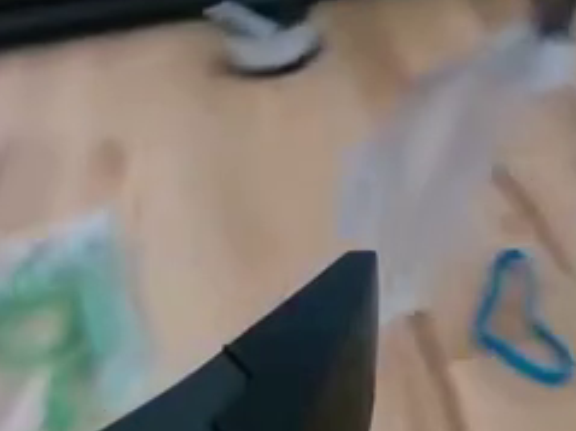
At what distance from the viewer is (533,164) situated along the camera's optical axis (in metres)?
0.41

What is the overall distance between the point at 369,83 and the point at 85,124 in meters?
0.18

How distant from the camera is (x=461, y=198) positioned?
1.314ft

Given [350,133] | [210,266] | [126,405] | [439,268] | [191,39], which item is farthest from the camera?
[191,39]

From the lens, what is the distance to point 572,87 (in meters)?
0.46

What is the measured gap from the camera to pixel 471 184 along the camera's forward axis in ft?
1.34

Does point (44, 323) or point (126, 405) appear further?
point (44, 323)

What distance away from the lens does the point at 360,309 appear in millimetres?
87

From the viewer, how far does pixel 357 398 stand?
89mm

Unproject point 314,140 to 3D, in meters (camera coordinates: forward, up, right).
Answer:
(0.459, 0.044, 0.017)

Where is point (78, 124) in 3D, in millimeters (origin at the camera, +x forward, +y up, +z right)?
(510, 58, -127)

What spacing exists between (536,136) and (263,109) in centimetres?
16.8

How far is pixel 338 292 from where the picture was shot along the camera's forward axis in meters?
0.09

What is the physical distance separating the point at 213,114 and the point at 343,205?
0.410ft

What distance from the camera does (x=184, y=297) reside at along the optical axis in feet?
1.26

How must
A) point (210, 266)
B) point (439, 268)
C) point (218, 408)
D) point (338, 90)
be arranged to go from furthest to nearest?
point (338, 90) → point (210, 266) → point (439, 268) → point (218, 408)

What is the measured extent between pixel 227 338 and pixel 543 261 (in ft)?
0.49

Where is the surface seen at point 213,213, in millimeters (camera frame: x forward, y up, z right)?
(425, 2, -37)

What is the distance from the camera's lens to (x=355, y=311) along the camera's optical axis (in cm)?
8.5

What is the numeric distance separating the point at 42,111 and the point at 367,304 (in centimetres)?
47.1

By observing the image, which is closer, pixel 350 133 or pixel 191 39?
pixel 350 133

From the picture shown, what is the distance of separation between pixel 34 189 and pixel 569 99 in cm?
31.4

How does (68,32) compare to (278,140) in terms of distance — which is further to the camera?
(68,32)
